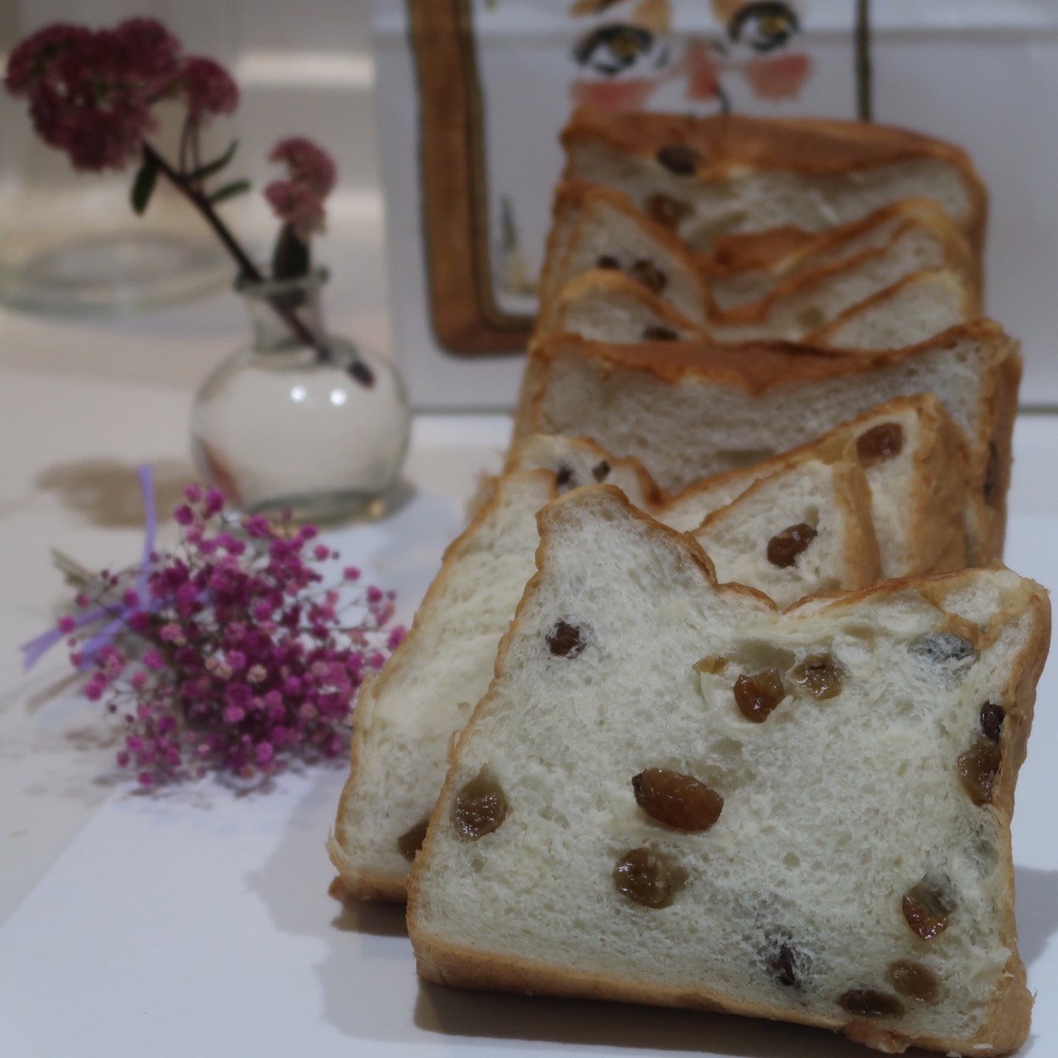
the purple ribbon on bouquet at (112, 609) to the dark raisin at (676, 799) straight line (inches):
6.7
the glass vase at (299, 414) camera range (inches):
23.5
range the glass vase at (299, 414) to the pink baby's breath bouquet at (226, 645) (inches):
5.0
